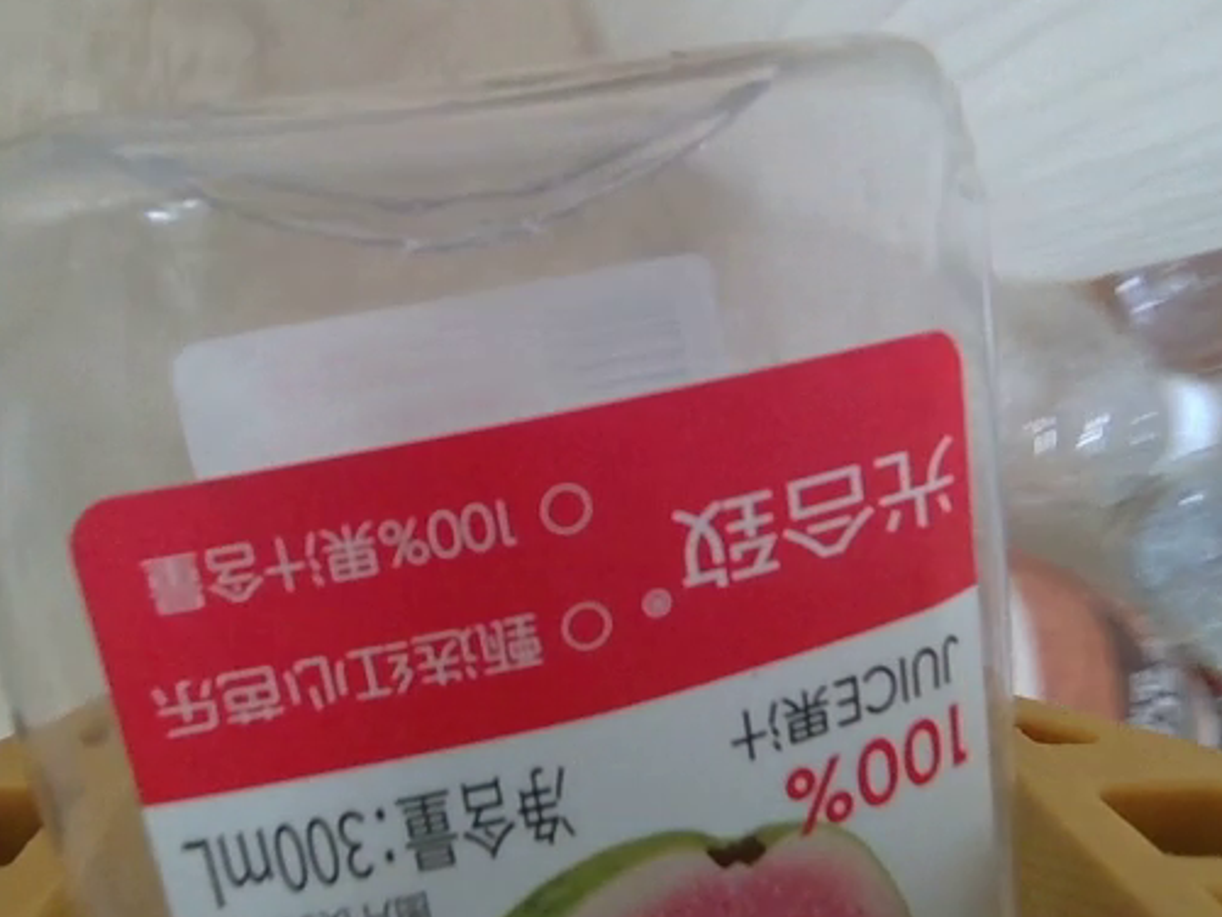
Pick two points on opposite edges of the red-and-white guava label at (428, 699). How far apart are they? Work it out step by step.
Actual size ≈ 5.0 cm
Opposite edges: (123, 725), (981, 653)
Size in the image = √((981 − 123)² + (725 − 653)²) = 861 px
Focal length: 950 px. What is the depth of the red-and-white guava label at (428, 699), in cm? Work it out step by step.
Distance = focal length × actual size ÷ size in the image = 950 × 5.0 ÷ 861 = 5.5 cm
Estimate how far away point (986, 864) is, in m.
0.06
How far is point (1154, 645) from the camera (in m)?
0.23
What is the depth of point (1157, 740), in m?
0.07
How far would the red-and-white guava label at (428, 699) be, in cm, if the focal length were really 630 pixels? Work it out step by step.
Distance = focal length × actual size ÷ size in the image = 630 × 5.0 ÷ 861 = 3.7 cm
